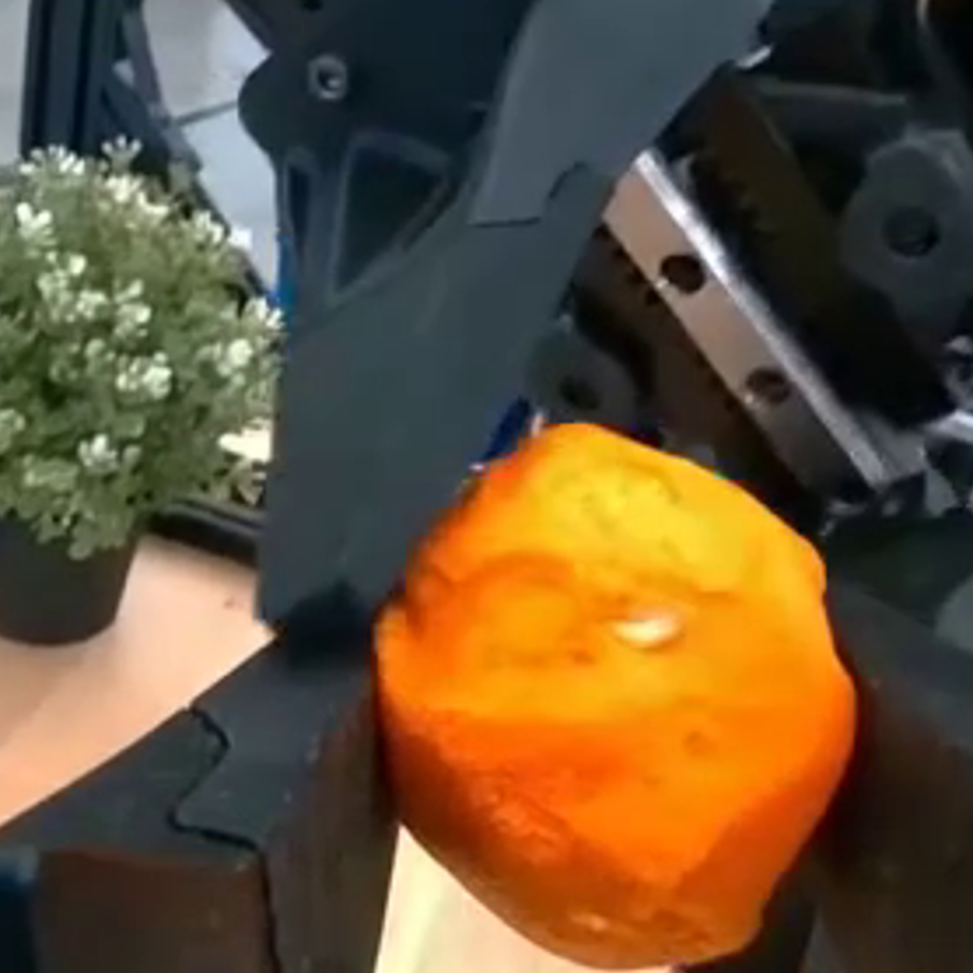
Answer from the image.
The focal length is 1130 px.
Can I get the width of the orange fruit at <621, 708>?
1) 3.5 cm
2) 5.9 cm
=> 1) 3.5 cm
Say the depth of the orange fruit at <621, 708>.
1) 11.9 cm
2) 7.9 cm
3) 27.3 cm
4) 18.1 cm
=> 2) 7.9 cm
